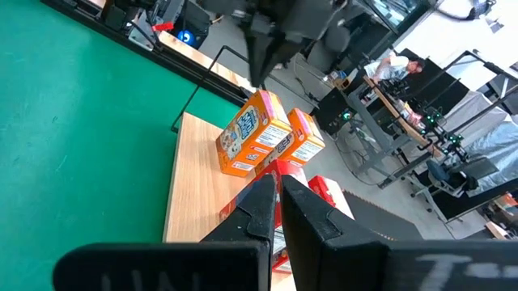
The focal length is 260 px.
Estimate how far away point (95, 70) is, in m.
0.44
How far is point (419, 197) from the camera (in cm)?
424.4
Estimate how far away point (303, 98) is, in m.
3.85
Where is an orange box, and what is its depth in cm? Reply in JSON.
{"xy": [257, 128], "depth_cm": 36.3}
